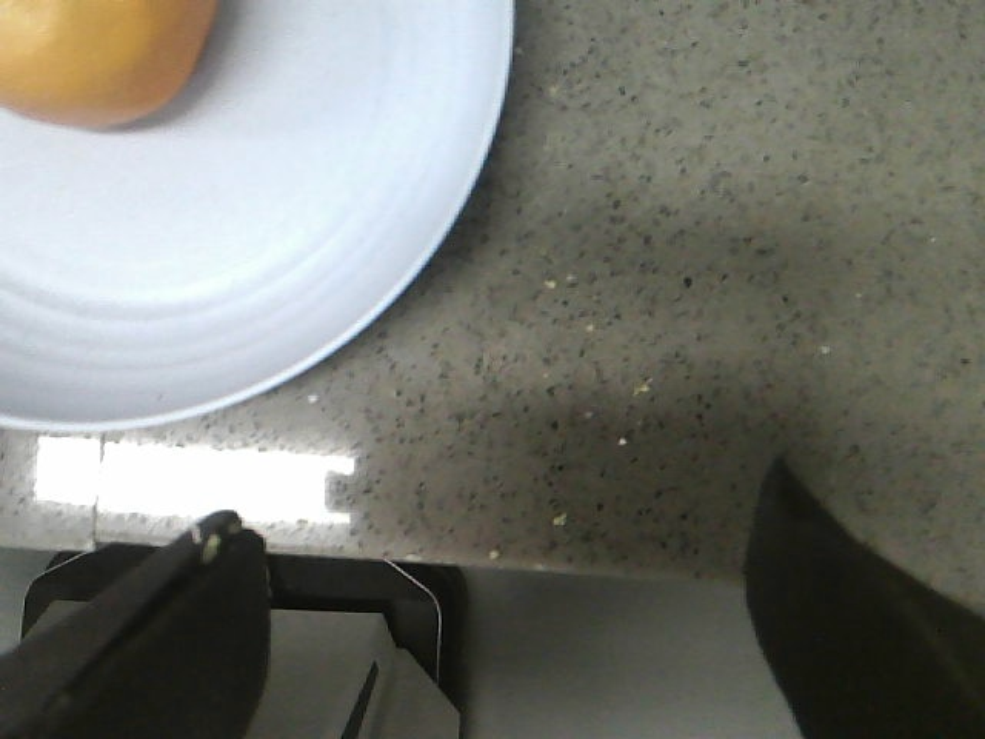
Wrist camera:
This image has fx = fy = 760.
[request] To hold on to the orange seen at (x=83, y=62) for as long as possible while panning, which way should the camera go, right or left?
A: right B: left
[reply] B
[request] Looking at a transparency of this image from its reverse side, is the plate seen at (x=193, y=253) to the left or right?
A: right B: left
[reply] A
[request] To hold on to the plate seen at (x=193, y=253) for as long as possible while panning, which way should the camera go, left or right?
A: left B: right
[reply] A
